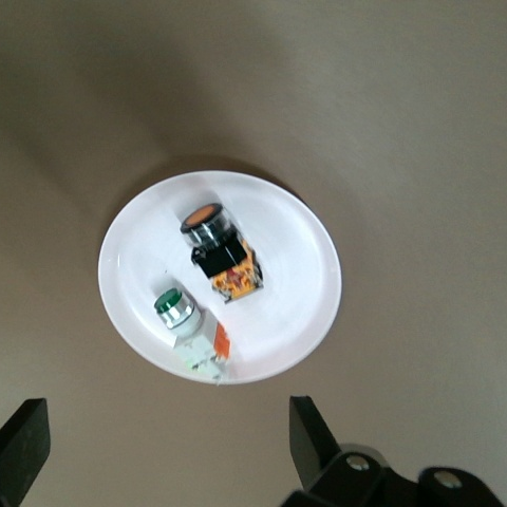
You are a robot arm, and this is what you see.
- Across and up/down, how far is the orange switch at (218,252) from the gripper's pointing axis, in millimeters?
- Right by 27 millimeters, then up by 47 millimeters
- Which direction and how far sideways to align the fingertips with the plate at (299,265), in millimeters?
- Right by 90 millimeters
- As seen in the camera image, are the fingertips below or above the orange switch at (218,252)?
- Below
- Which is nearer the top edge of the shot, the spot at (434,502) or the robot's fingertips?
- The robot's fingertips
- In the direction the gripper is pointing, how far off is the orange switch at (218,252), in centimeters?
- Roughly 12.6 centimeters
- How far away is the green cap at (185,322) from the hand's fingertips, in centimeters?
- Roughly 15.2 centimeters
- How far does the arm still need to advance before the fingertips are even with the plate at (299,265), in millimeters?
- Roughly 147 millimeters
